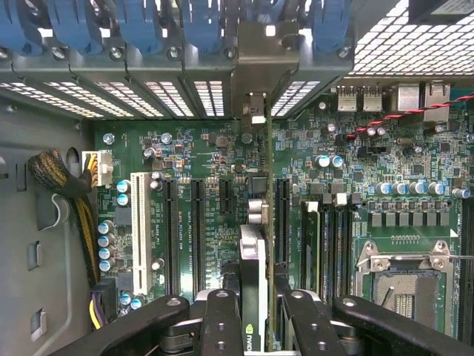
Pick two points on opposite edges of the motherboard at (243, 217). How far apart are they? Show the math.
Actual span ≈ 27.6 cm
Opposite edges: (99, 216), (462, 221)
Span in the image = √((462 - 99)² + (221 - 216)²) = 363 px
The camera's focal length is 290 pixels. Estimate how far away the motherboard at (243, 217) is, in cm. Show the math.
Distance from the camera = focal length · actual span / span in the image = 290 · 27.6 / 363 = 22.0 cm
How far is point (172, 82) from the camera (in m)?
0.121
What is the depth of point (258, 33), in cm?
10.1
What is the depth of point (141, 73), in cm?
10.9
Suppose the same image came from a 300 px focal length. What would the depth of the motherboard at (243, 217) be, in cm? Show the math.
Distance from the camera = focal length · actual span / span in the image = 300 · 27.6 / 363 = 22.8 cm
